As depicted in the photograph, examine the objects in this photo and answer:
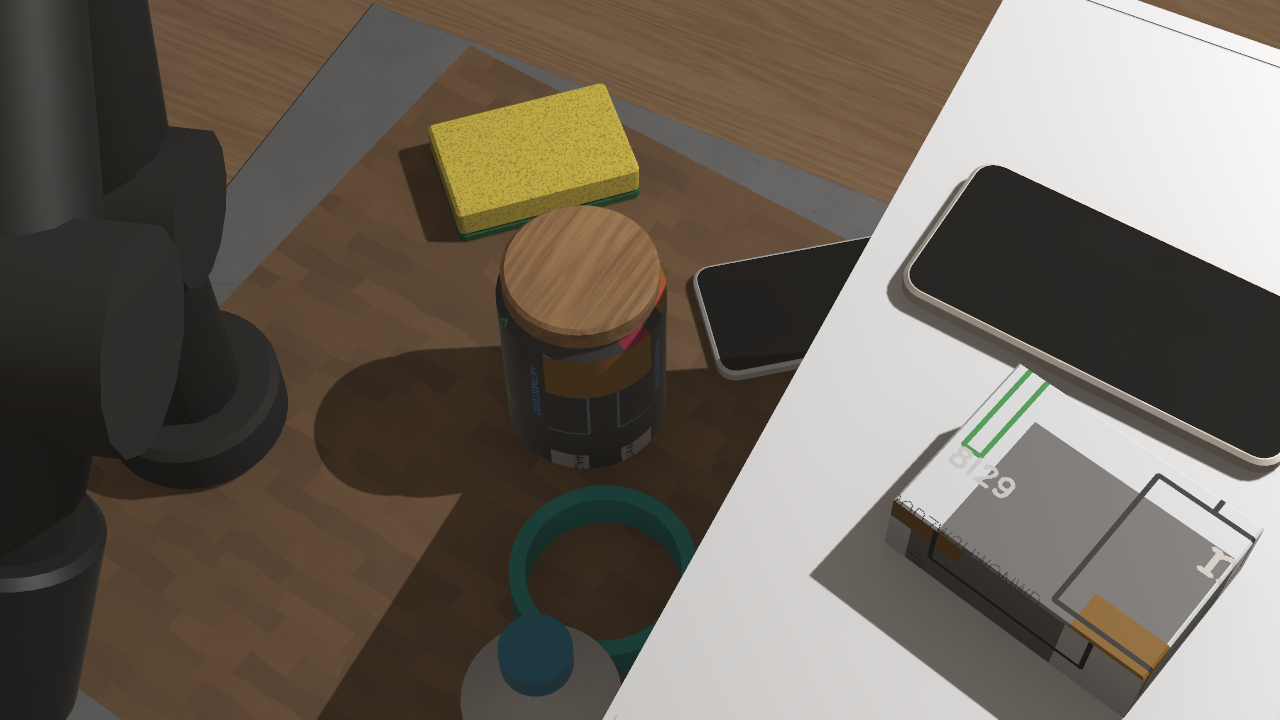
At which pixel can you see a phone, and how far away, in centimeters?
(1108, 311), 66.9 centimeters

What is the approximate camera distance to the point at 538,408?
93.1cm

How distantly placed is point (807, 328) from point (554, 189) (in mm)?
160

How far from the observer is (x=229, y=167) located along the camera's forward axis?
6.950 feet

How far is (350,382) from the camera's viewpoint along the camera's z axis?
3.295 ft

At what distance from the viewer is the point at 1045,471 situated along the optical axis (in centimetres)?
60.8

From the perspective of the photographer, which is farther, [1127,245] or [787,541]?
[1127,245]

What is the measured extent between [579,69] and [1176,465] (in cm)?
161.4

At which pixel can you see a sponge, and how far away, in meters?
[533,160], 1.052 meters

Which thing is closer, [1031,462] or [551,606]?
[1031,462]

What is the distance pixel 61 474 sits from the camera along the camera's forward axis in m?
0.58

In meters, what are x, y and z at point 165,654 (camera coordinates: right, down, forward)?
(-0.230, 0.143, 0.920)

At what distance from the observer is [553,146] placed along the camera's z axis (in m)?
1.06

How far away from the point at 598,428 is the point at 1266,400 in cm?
37.2

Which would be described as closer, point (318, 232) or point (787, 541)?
point (787, 541)

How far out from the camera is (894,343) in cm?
67.2

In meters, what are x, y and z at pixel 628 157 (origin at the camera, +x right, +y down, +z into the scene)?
(-0.006, -0.113, 1.053)

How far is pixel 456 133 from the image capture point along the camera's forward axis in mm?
1063
